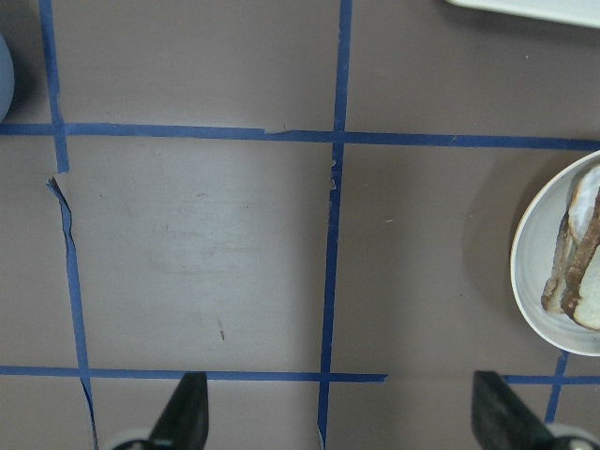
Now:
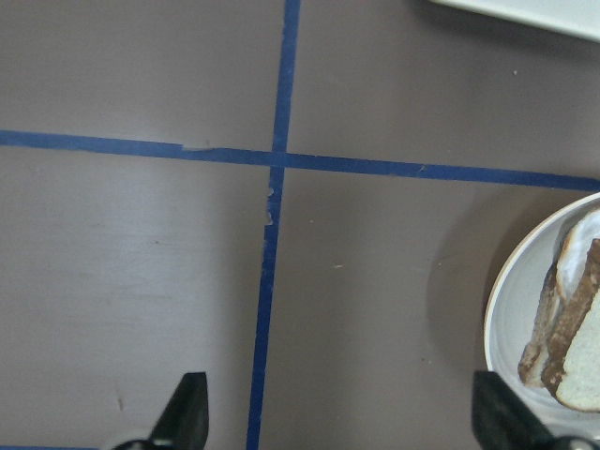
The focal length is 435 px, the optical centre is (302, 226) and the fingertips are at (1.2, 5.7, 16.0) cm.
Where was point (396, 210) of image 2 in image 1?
[434, 173]
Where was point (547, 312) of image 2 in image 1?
[563, 251]
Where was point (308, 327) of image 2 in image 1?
[367, 271]
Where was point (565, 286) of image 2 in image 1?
[576, 228]
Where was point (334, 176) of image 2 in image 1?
[383, 148]
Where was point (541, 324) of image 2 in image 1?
[558, 262]
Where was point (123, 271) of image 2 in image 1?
[222, 230]
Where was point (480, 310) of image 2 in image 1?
[506, 252]
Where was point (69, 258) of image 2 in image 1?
[182, 221]
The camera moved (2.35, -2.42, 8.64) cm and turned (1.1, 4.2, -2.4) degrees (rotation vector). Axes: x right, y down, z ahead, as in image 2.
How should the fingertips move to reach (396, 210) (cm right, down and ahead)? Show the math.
Match in image 1: (434, 173)
Lens distortion: small
Corrected for the turn = (434, 173) rotated by (-1.1, -4.2, 2.4) degrees = (402, 187)
Disparity in y = 187 - 210 = -23 px
Pixels from centre = 187 - 226 = -39 px
Depth = (focal length · move down - pixels from centre · move ahead) / disparity = (435 · (-2.42) - (-39) · 8.64) / (-23) = (-1052.7 - (-336.96)) / (-23) = -715.74 / (-23) = 31.1 cm
Right of the camera = (x - centre x) · depth / focal length = (396 - 302) · 31.1 / 435 = 6.7 cm
Down from the camera = (y - centre y) · depth / focal length = (210 - 226) · 31.1 / 435 = -1.1 cm
Offset = (right, down, depth) - fingertips = (6.7, -1.1, 31.1) - (1.2, 5.7, 16.0) = (5.5, -6.8, 15.1) cm
Between the fingers? no
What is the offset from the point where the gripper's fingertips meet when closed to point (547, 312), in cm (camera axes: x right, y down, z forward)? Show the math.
Match in image 1: (563, 251)
Lens distortion: small
Corrected for the turn = (563, 251) rotated by (-1.1, -4.2, 2.4) degrees = (520, 268)
Disparity in y = 268 - 312 = -44 px
Pixels from centre = 268 - 226 = 42 px
Depth = (focal length · move down - pixels from centre · move ahead) / disparity = (435 · (-2.42) - 42 · 8.64) / (-44) = (-1052.7 - 362.88) / (-44) = -1415.58 / (-44) = 32.2 cm
Right of the camera = (x - centre x) · depth / focal length = (547 - 302) · 32.2 / 435 = 18.1 cm
Down from the camera = (y - centre y) · depth / focal length = (312 - 226) · 32.2 / 435 = 6.4 cm
Offset = (right, down, depth) - fingertips = (18.1, 6.4, 32.2) - (1.2, 5.7, 16.0) = (16.9, 0.7, 16.2) cm
Between the fingers? no
